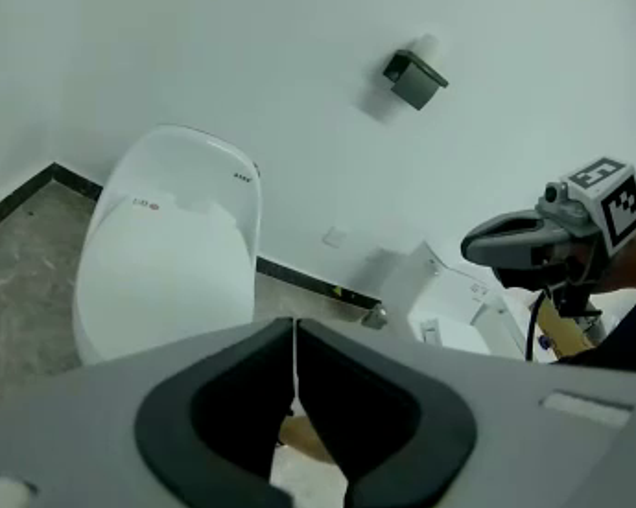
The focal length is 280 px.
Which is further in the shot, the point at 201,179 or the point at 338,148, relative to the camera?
the point at 338,148

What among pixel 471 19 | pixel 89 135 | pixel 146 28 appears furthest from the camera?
pixel 89 135

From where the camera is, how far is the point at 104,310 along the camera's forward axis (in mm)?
430

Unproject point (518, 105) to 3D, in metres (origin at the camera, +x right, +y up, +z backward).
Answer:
(0.898, 0.594, -0.962)

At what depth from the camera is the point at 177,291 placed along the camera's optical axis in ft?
1.794

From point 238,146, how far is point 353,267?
818 millimetres

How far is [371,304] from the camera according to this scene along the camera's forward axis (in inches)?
64.69

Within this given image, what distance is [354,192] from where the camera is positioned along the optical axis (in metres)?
1.146

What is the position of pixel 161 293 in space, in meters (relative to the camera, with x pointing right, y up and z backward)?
(-0.310, -0.090, -0.520)

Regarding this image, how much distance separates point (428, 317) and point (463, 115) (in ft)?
2.737

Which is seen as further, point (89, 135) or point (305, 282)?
point (305, 282)

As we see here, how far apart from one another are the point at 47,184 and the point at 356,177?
54.71 inches

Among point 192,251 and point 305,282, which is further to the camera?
point 305,282

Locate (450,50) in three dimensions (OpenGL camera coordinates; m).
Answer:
(0.511, 0.717, -0.796)

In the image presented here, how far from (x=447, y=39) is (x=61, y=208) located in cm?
169.1

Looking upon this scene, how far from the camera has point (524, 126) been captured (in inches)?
40.49

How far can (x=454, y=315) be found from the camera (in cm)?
122.4

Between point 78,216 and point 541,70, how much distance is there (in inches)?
82.80

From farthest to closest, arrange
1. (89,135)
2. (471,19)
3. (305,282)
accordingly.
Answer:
(305,282)
(89,135)
(471,19)

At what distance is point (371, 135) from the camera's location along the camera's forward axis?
0.988 meters

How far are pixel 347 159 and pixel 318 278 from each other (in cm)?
65.3

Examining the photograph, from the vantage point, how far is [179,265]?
1.909 feet

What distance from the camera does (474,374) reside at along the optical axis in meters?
0.065
